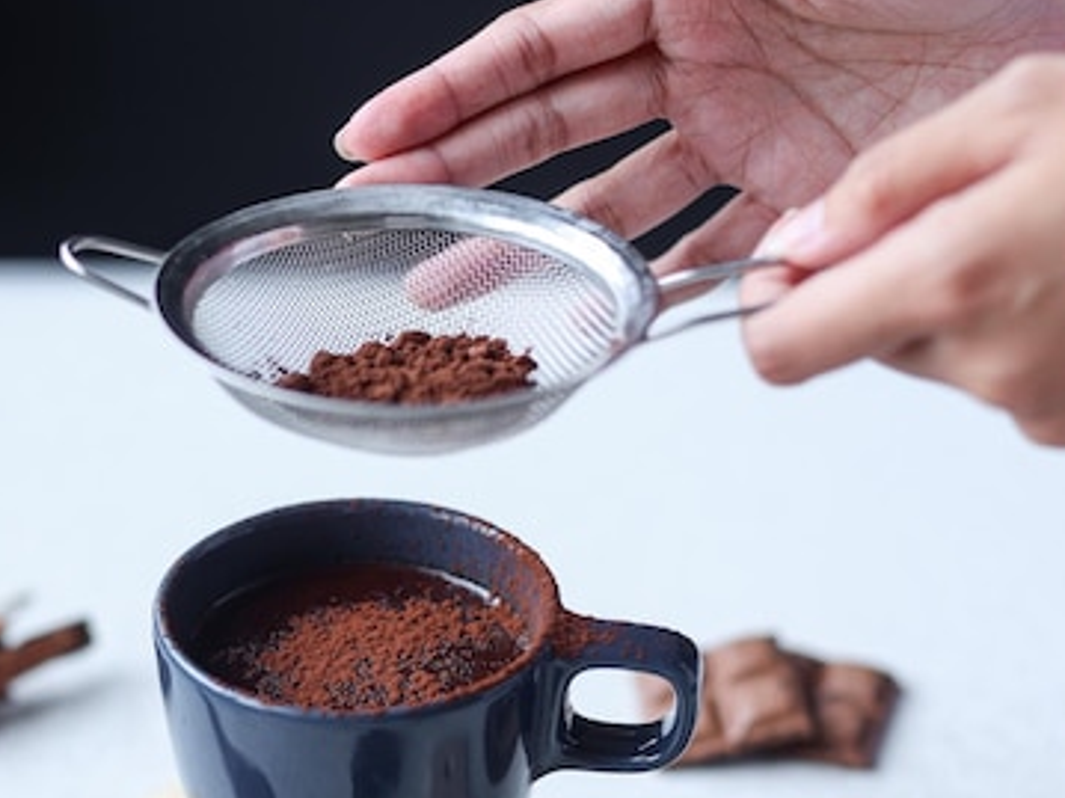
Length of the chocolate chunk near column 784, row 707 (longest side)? Best guess, 61 mm.
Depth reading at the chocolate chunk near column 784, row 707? The chocolate chunk near column 784, row 707 sits about 827 mm away.
